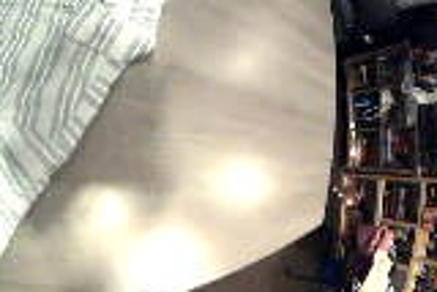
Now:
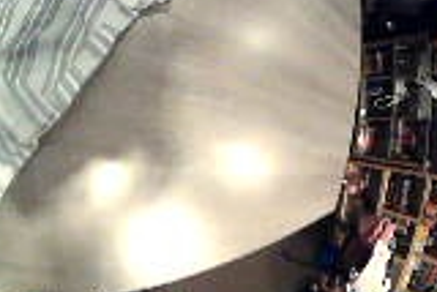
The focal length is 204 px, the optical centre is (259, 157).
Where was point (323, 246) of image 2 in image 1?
[325, 261]
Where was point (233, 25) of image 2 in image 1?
[212, 65]
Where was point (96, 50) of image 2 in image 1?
[93, 100]
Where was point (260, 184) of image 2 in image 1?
[247, 205]
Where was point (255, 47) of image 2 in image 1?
[233, 83]
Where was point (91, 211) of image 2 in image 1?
[97, 236]
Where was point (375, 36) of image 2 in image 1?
[356, 51]
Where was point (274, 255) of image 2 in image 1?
[277, 273]
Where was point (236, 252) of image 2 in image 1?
[233, 267]
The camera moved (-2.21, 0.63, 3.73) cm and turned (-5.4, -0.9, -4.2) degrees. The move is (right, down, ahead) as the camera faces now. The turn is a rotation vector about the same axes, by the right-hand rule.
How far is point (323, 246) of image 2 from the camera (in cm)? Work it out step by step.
Match in image 1: (325, 261)
Lens distortion: too large to triangulate
Depth by eye ≈ 193.6 cm
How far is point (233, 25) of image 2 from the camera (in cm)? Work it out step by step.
Match in image 1: (212, 65)
Lens distortion: too large to triangulate
Depth by eye ≈ 26.3 cm
